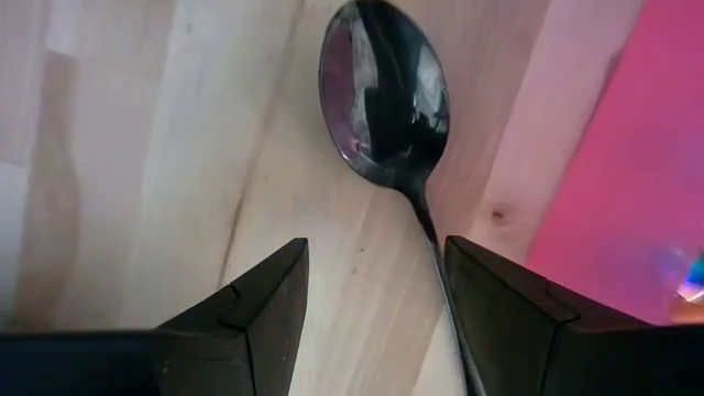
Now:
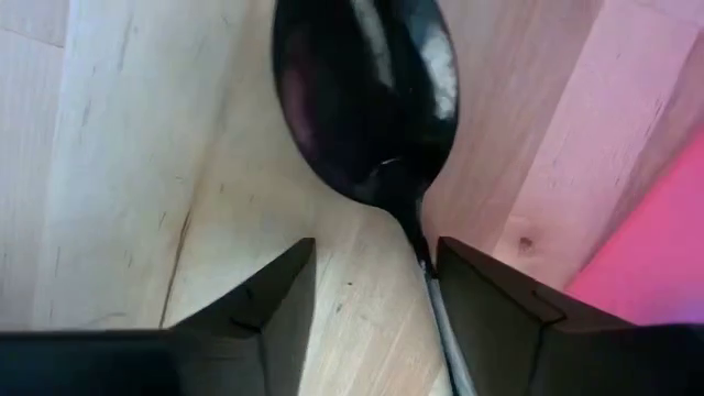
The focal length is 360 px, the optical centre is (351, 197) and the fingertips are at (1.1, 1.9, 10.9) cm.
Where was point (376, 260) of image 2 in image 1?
[385, 231]
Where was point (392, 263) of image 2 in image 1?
[397, 232]
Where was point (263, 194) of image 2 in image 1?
[297, 183]
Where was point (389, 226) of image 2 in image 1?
[393, 204]
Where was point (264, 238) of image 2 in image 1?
[297, 218]
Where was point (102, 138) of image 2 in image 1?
[181, 145]
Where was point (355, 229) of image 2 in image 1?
[366, 208]
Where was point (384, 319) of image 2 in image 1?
[391, 279]
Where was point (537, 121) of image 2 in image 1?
[501, 112]
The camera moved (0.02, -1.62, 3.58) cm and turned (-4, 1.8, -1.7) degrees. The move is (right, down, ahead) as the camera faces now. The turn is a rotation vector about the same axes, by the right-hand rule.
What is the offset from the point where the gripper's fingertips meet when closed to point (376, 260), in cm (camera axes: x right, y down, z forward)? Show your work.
Match in image 1: (385, 231)
Lens distortion: small
With the camera's turn undone = (385, 231) rotated by (4, -1.8, 1.7) degrees = (373, 207)
Disparity in y = 207 − 260 = -53 px
Pixels from centre = 207 − 197 = 10 px
Depth = (focal length × move down − pixels from centre × move ahead) / disparity = (360 × (-1.62) − 10 × 3.58) / (-53) = (-583.2 − 35.8) / (-53) = -619 / (-53) = 11.7 cm
Right of the camera = (x − centre x) × depth / focal length = (376 − 351) × 11.7 / 360 = 0.8 cm
Down from the camera = (y − centre y) × depth / focal length = (260 − 197) × 11.7 / 360 = 2.0 cm
From the fingertips = (right, down, depth) − fingertips = (0.8, 2.0, 11.7) − (1.1, 1.9, 10.9) = (-0.3, 0.1, 0.8) cm
Between the fingers? maybe
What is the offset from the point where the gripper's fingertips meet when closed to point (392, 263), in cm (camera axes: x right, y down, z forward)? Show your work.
Match in image 1: (397, 232)
Lens distortion: small
With the camera's turn undone = (397, 232) rotated by (4, -1.8, 1.7) degrees = (385, 208)
Disparity in y = 208 − 263 = -55 px
Pixels from centre = 208 − 197 = 11 px
Depth = (focal length × move down − pixels from centre × move ahead) / disparity = (360 × (-1.62) − 11 × 3.58) / (-55) = (-583.2 − 39.38) / (-55) = -622.58 / (-55) = 11.3 cm
Right of the camera = (x − centre x) × depth / focal length = (392 − 351) × 11.3 / 360 = 1.3 cm
Down from the camera = (y − centre y) × depth / focal length = (263 − 197) × 11.3 / 360 = 2.1 cm
From the fingertips = (right, down, depth) − fingertips = (1.3, 2.1, 11.3) − (1.1, 1.9, 10.9) = (0.2, 0.2, 0.4) cm
Between the fingers? yes
